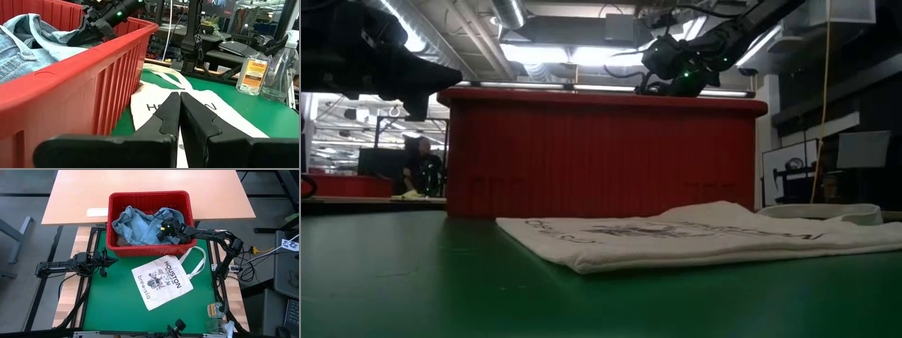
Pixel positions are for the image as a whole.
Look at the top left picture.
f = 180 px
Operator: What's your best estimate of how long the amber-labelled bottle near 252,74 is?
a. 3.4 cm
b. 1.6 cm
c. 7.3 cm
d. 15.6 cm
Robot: d.
